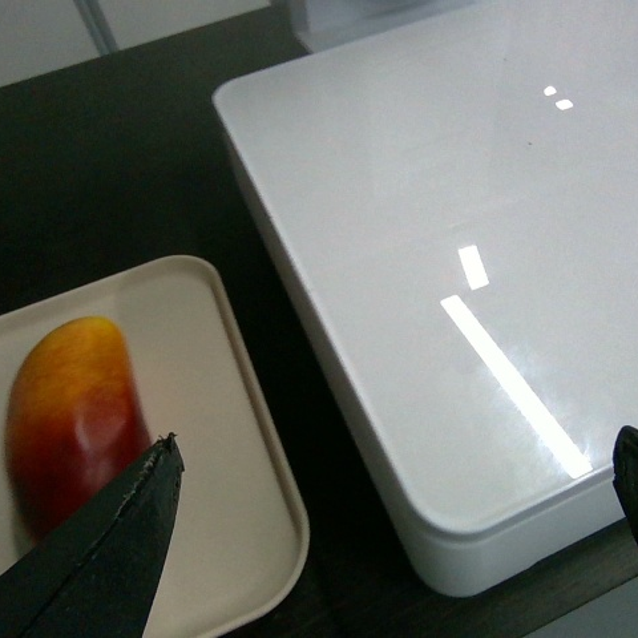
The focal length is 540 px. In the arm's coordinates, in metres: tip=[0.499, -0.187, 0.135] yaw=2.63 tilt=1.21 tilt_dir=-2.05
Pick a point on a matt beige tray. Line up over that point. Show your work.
Matt beige tray: pixel (234, 439)
Where the gripper would land: (410, 616)
Error right in the image ≈ -0.081 m
Error up in the image ≈ 0.082 m
Image right, in the arm's axes = (cos(yaw), sin(yaw)) = (cos(2.63), sin(2.63)) = (-0.872, 0.490)
Image up, in the arm's axes = (-sin(yaw), cos(yaw)) = (-0.490, -0.872)
Move = error right * image right + error up * image up = -0.081 * (-0.872, 0.490) + 0.082 * (-0.490, -0.872) = (0.030, -0.111) m
Target = tip + move = (0.499, -0.187) + (0.030, -0.111) = (0.529, -0.298) m
Length of the move = sqrt(0.030^2 + (-0.111)^2) = 0.115 m
Lined up to begin with (within 0.02 m)? 0.115 >= 0.02, so no
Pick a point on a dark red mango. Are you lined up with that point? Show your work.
Dark red mango: pixel (73, 420)
Where the gripper would land: (410, 616)
Error right in the image ≈ -0.136 m
Error up in the image ≈ 0.070 m
Image right, in the arm's axes = (cos(yaw), sin(yaw)) = (cos(2.63), sin(2.63)) = (-0.872, 0.490)
Image up, in the arm's axes = (-sin(yaw), cos(yaw)) = (-0.490, -0.872)
Move = error right * image right + error up * image up = -0.136 * (-0.872, 0.490) + 0.070 * (-0.490, -0.872) = (0.084, -0.128) m
Target = tip + move = (0.499, -0.187) + (0.084, -0.128) = (0.583, -0.315) m
Length of the move = sqrt(0.084^2 + (-0.128)^2) = 0.153 m
Lined up (within 0.02 m)? 0.153 >= 0.02, so no
